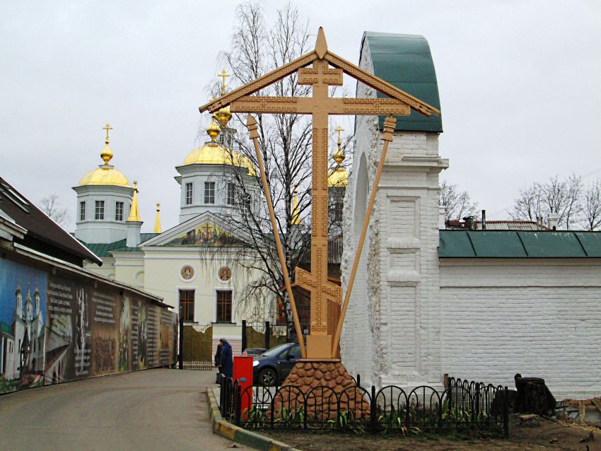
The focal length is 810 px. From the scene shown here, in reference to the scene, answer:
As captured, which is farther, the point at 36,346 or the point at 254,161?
the point at 254,161

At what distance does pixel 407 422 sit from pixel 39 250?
518 inches

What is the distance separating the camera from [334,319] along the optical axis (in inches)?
749

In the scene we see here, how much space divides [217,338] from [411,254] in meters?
38.5

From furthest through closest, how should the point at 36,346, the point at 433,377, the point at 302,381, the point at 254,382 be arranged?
the point at 254,382, the point at 36,346, the point at 433,377, the point at 302,381

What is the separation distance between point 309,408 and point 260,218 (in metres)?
15.3

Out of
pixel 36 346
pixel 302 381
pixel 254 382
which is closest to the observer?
pixel 302 381

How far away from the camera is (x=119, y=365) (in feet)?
86.0

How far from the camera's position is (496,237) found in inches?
584

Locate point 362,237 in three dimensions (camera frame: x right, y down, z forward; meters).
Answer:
(0.96, 0.19, 12.61)

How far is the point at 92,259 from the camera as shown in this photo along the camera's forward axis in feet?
84.4

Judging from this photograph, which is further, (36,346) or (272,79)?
(36,346)

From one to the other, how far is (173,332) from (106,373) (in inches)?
622

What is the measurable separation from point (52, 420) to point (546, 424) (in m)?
7.41

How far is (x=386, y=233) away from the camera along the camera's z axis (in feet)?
47.7

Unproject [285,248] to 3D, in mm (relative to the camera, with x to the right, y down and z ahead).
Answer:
(-500, 755, 26594)

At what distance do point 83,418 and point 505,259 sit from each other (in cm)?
769

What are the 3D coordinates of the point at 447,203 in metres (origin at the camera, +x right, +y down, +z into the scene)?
(9.47, -1.44, 52.22)

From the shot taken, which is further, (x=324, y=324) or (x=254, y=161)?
(x=254, y=161)

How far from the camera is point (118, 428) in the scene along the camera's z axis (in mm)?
11461

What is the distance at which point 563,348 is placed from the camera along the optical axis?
14.6 m

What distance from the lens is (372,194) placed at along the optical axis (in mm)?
12930

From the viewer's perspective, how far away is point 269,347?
3241cm
